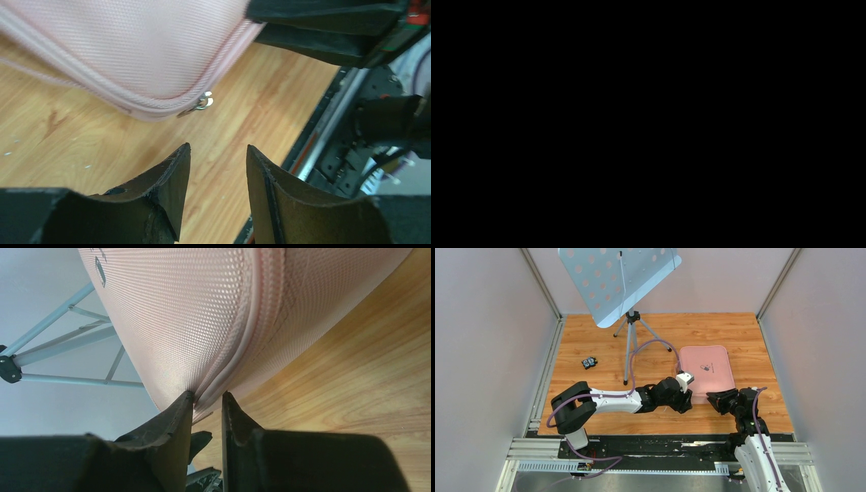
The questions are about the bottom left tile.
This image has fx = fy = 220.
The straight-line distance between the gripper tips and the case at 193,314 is 6.4 cm.
